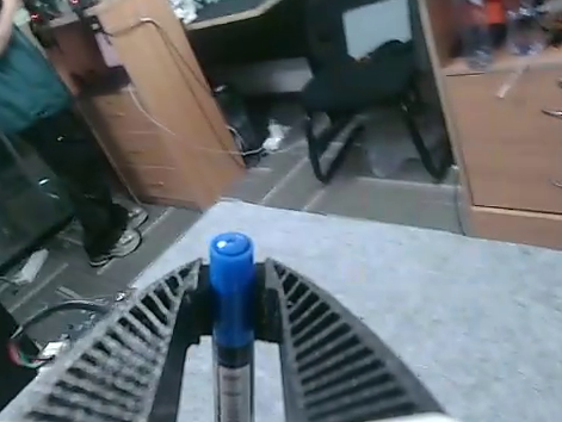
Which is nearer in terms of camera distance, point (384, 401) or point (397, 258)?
point (384, 401)

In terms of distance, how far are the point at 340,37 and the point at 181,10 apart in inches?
25.71

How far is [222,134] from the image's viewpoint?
219.1 centimetres

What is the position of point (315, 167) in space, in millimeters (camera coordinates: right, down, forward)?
(126, -158, 1968)

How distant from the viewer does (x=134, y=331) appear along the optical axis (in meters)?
0.104

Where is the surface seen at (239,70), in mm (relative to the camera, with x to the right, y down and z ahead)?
(-193, -651, 2477)

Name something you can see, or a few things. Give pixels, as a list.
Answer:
- blue-capped pen (232, 365)

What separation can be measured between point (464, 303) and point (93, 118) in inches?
77.34

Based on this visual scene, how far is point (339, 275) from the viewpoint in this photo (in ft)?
1.991

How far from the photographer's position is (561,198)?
1.223 m

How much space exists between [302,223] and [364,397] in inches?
24.22

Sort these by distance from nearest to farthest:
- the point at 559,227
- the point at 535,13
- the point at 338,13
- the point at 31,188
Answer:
the point at 535,13 < the point at 559,227 < the point at 338,13 < the point at 31,188

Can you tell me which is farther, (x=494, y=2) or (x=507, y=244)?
(x=494, y=2)

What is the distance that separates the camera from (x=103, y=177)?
210.2cm

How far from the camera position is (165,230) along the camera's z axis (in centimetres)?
212.4

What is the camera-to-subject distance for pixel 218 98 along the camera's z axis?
218.9 centimetres

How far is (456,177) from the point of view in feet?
5.636

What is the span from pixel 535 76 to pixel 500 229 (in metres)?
0.423
